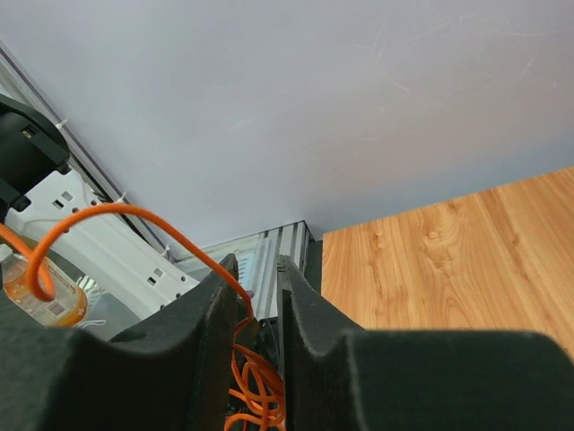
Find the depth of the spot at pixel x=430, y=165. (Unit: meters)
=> Its depth is about 0.610 meters.
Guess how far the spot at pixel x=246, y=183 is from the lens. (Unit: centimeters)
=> Estimated at 66.9 centimeters.
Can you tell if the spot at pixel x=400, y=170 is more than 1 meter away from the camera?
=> Nope.
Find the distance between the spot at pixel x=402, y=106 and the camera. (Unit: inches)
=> The camera is 21.9 inches from the spot at pixel x=402, y=106.
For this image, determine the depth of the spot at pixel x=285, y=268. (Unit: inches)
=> It's about 5.0 inches away.
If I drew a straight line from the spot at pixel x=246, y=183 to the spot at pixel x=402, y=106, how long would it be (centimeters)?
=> About 28.1 centimeters, straight-line.
